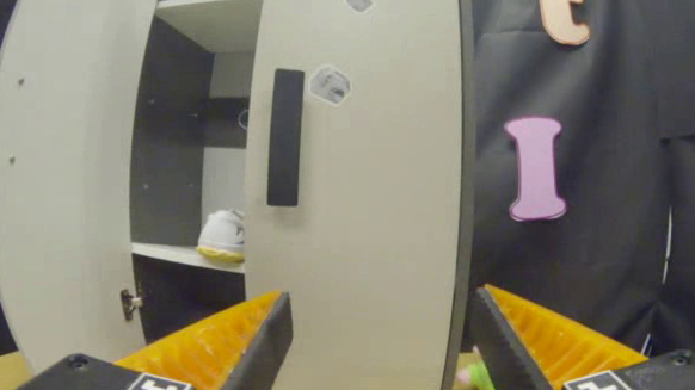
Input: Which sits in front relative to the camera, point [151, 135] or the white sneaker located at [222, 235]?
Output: white sneaker located at [222, 235]
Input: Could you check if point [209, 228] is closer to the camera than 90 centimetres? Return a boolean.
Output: true
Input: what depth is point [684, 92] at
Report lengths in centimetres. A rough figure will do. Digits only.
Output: 67
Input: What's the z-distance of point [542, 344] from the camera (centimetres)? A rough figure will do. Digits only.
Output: 11
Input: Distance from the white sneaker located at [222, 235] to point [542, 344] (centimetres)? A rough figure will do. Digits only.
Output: 43
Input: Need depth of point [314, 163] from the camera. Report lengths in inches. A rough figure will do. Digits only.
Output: 17
